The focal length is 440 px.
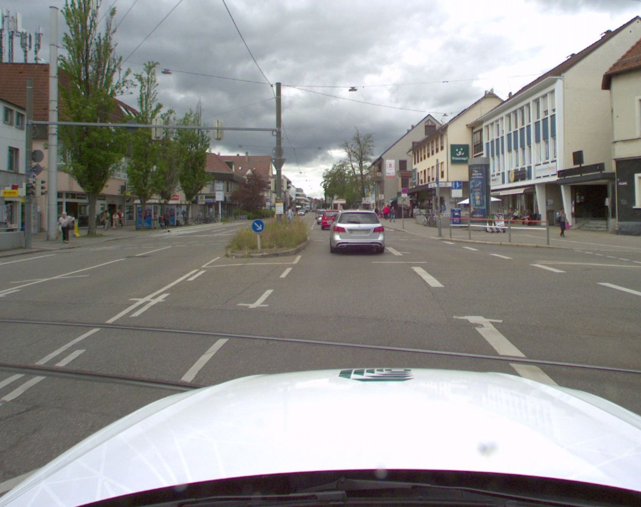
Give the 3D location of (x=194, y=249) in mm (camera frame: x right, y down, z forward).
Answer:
(-4546, -211, 17116)

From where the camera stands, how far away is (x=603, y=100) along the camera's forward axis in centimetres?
2671

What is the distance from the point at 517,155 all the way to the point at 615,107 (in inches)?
498

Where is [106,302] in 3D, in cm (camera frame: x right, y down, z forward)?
(-337, 74, 767)

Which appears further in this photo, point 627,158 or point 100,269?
point 627,158

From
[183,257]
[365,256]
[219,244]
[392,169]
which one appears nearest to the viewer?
[365,256]

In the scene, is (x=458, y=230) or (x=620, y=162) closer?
(x=620, y=162)

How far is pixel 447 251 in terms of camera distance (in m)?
14.3

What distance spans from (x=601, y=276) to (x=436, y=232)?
17328 mm

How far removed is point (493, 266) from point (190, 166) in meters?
44.6

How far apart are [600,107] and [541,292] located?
87.7 ft

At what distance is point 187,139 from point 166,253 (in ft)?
119

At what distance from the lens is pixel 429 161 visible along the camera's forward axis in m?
52.3

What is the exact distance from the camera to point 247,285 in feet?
28.7

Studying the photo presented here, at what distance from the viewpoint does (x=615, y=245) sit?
16.1 meters

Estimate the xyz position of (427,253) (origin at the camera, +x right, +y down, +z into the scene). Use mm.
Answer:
(3475, -21, 13916)

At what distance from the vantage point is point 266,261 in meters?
12.4

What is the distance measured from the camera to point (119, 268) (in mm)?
12168

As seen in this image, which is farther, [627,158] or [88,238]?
[88,238]

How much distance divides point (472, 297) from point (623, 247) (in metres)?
12.3

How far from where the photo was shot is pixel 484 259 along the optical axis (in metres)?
12.1

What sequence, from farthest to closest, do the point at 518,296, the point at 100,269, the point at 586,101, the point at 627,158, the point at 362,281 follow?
the point at 586,101 → the point at 627,158 → the point at 100,269 → the point at 362,281 → the point at 518,296

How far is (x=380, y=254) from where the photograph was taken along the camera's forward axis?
44.8 ft
